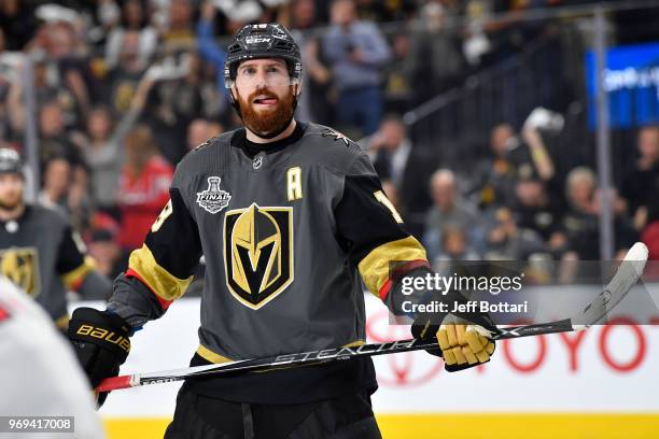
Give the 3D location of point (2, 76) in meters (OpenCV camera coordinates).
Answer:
(-2.18, -0.95, 14.45)

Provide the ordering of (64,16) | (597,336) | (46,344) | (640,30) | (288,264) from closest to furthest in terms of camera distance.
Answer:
(46,344) → (288,264) → (597,336) → (640,30) → (64,16)

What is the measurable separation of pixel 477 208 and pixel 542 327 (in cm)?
718

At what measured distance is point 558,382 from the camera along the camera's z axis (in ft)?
32.7

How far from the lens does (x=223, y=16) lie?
15842 millimetres

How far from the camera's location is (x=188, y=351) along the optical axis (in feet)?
34.2

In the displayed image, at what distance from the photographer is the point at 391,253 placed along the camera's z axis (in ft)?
18.6

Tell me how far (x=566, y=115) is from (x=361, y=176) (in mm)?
6890

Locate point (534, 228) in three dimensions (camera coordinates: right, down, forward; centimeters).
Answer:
(119, 5, 1254)

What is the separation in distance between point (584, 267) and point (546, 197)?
6322mm

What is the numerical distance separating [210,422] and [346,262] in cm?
56

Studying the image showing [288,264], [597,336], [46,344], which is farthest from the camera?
[597,336]

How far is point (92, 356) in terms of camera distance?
231 inches

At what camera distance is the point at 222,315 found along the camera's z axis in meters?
5.84

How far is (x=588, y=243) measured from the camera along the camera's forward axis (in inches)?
484

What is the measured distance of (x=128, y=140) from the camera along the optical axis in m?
13.8

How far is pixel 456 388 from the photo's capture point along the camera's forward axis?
10.2m

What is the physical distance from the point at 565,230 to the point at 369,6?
11.0ft

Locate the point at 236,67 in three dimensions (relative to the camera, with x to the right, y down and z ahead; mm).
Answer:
(-258, -421, 5996)

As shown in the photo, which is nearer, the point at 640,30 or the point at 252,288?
the point at 252,288

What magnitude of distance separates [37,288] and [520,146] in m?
3.08

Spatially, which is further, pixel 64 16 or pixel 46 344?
pixel 64 16

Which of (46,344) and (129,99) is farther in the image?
(129,99)
